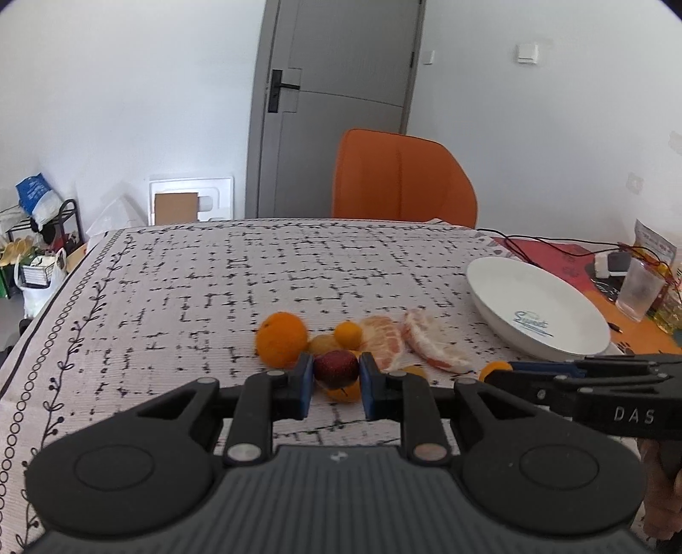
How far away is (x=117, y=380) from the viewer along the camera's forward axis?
188mm

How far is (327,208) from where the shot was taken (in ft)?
5.83

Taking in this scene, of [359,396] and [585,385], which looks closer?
[585,385]

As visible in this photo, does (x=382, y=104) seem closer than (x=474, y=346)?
No

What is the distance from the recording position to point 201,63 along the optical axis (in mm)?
1172

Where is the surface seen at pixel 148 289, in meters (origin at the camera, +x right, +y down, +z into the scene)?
(-0.202, 0.005, 0.295)

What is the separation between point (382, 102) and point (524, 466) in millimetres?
1856

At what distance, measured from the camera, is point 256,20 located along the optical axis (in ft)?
3.69

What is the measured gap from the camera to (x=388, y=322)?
10.87 inches

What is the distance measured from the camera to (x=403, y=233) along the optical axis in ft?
1.72

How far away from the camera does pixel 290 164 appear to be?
1594mm

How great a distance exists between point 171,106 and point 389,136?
116.8cm

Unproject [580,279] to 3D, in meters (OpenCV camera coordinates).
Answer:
(0.502, -0.011, 0.516)

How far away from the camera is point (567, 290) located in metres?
0.36

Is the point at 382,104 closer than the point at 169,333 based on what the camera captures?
No

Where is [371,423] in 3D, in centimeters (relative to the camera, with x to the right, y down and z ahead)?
(2.3, 9.6, 20.4)

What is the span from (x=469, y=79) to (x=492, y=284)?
4.141 ft

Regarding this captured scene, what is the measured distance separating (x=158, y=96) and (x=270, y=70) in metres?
0.58

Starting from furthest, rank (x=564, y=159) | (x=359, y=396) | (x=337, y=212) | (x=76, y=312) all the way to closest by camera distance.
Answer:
(x=564, y=159) → (x=337, y=212) → (x=76, y=312) → (x=359, y=396)

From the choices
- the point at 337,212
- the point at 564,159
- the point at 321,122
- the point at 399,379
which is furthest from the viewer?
the point at 321,122

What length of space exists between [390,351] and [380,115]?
5.547 ft

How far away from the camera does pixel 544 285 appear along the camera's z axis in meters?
0.38

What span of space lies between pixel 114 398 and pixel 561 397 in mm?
275
